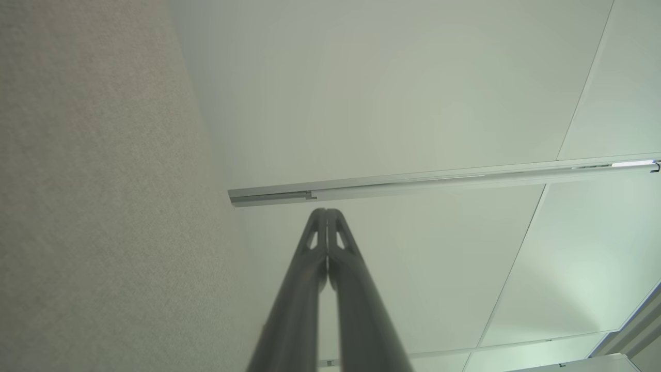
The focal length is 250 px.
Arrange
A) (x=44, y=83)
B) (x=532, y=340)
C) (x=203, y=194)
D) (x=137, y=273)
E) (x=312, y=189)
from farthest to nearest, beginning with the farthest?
1. (x=532, y=340)
2. (x=312, y=189)
3. (x=203, y=194)
4. (x=137, y=273)
5. (x=44, y=83)

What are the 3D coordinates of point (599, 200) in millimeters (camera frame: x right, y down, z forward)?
(822, 59, 729)

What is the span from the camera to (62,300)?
0.479 feet

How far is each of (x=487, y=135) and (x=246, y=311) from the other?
66.4 cm

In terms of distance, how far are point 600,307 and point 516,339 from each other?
364 millimetres

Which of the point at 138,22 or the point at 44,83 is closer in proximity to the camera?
the point at 44,83

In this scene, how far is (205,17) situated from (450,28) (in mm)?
495

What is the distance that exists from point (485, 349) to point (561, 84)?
1156mm

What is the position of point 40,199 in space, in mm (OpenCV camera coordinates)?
(-166, 11, 140)

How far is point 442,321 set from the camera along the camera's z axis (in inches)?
39.72

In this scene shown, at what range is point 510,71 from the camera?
55.0cm

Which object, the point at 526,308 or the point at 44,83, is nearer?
the point at 44,83

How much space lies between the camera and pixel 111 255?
0.184 metres

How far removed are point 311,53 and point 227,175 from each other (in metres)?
0.378

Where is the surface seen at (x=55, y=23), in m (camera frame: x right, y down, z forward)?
(-0.178, -0.104, 0.156)

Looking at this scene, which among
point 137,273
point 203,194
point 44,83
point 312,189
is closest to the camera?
point 44,83

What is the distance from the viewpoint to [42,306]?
0.442ft

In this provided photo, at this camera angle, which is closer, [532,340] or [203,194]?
[203,194]

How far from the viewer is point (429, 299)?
939mm

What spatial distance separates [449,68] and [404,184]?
0.301 metres

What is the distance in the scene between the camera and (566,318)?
1022 mm

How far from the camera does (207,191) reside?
34.9 cm

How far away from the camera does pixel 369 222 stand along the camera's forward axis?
76.7 centimetres
